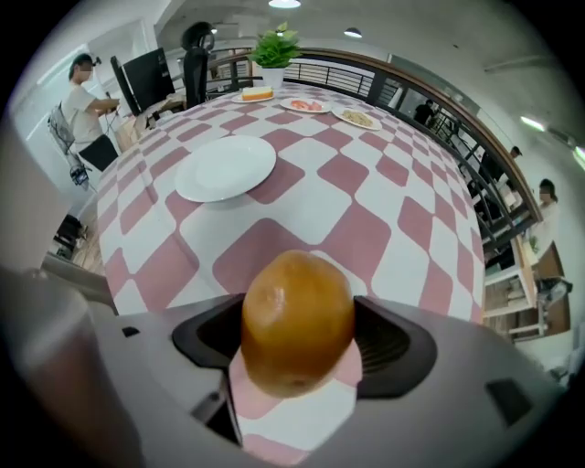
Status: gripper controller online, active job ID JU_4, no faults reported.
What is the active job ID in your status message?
JU_4
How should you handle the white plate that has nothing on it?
Grip it gently by the rim and keep it level, since it could chip or break if dropped.
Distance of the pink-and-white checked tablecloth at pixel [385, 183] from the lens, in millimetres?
Approx. 195 mm.
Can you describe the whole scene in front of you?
A table with a checked cloth stands in an indoor workspace, with an empty white plate, a few plates of food-like items and a potted green plant on it. A rounded orange-brown item is between the gripper's jaws in the foreground. People, a monitor, an office chair and a railing can be seen in the background.
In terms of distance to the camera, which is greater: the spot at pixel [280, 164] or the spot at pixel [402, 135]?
The spot at pixel [402, 135].
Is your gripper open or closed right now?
It is partly closed, with its jaws held apart by the object between them.
